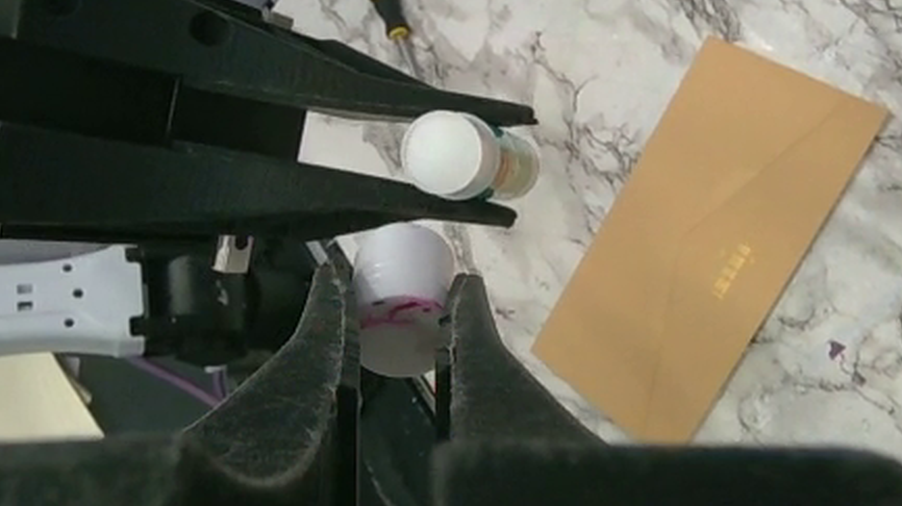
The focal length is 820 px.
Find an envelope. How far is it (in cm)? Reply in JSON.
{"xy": [759, 144], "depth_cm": 44.7}
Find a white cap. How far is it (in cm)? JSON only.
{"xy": [448, 150], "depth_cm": 17.2}
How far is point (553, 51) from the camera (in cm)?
54.1
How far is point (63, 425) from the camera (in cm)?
77.8
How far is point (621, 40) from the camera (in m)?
0.511
